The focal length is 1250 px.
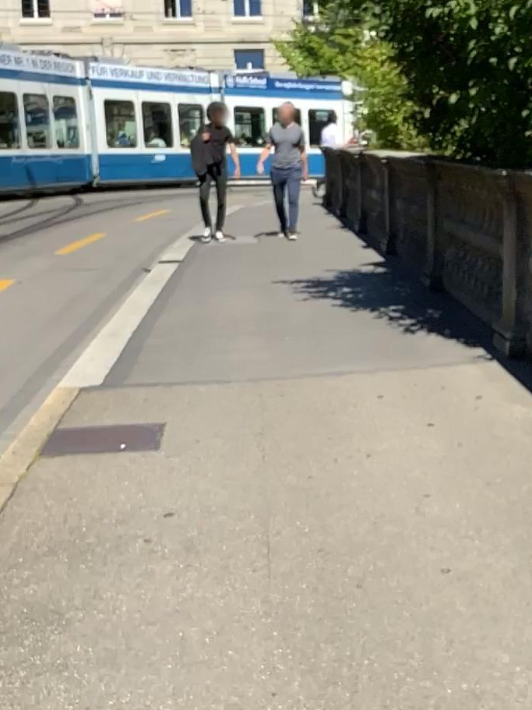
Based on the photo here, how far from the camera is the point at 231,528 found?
14.0ft

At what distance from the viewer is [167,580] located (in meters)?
3.83

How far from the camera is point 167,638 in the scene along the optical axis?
134 inches

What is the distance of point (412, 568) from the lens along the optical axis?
3770 mm

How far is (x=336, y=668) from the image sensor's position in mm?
3147

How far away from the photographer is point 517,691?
293 cm
